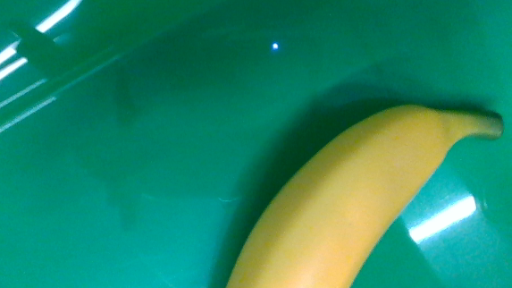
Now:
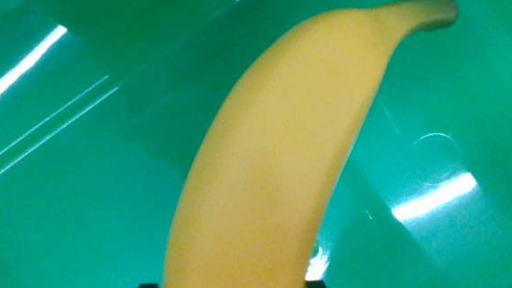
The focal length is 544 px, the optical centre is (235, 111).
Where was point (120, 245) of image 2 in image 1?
[94, 275]
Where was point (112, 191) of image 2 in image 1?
[89, 204]
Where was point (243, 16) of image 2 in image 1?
out of view
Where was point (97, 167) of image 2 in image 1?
[73, 171]
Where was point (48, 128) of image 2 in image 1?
[12, 114]
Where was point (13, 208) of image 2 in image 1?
out of view
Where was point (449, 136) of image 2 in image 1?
out of view
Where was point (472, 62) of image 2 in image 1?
out of view
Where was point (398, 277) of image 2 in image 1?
out of view
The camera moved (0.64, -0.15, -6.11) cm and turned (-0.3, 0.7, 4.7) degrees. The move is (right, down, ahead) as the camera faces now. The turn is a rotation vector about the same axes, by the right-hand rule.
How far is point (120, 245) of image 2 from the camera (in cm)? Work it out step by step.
In image 1: (94, 275)
Lens distortion: small
With the camera's turn undone = (94, 275) rotated by (0.3, -0.7, -4.7) degrees = (101, 284)
Shift in y = 284 − 245 = 39 px
Pixels from centre = 284 − 111 = 173 px
Depth = (focal length × move down − pixels from centre × move ahead) ÷ shift = (544 × (-0.15) − 173 × (-6.11)) ÷ 39 = (-81.6 − (-1057.03)) ÷ 39 = 975.43 ÷ 39 = 25.0 cm
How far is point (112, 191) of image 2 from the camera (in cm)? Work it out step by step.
In image 1: (89, 204)
Lens distortion: small
With the camera's turn undone = (89, 204) rotated by (0.3, -0.7, -4.7) degrees = (90, 213)
Shift in x = 90 − 112 = -22 px
Pixels from centre = 90 − 235 = -145 px
Depth = (focal length × move right − pixels from centre × move ahead) ÷ shift = (544 × 0.64 − (-145) × (-6.11)) ÷ (-22) = (348.16 − 885.95) ÷ (-22) = -537.79 ÷ (-22) = 24.4 cm
